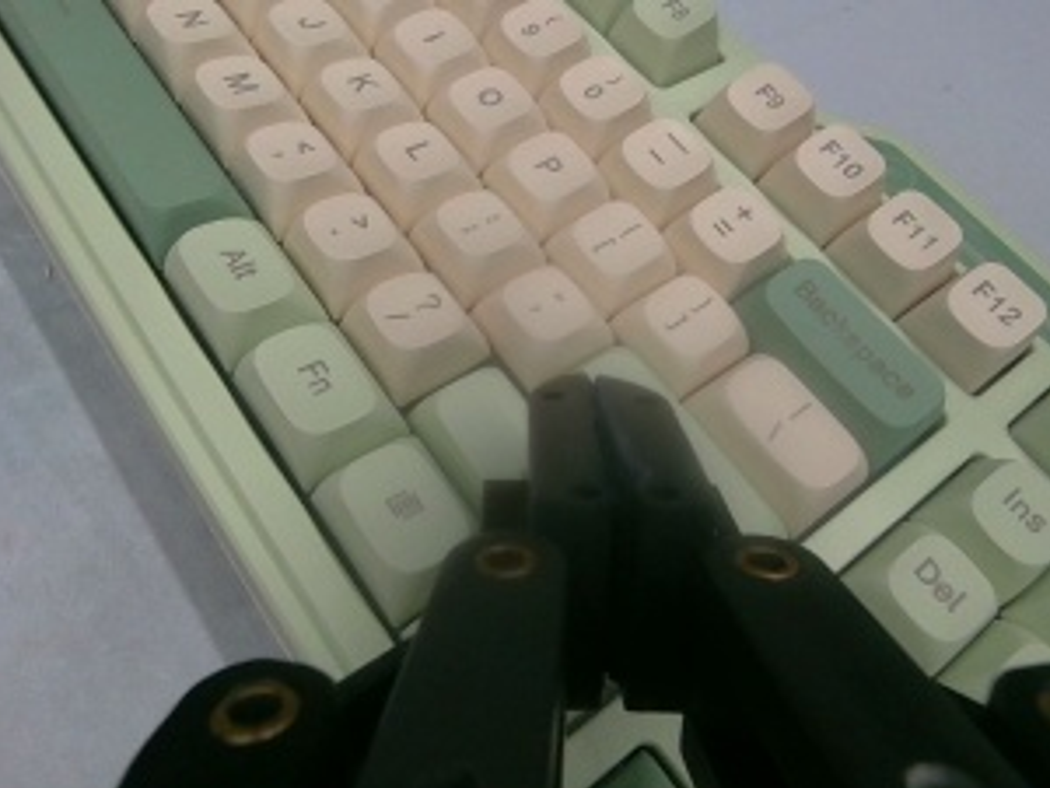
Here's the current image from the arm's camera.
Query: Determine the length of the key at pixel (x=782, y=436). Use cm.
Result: 2.5 cm
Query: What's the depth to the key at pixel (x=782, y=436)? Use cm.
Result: 11.6 cm
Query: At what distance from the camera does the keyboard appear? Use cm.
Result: 13.0 cm
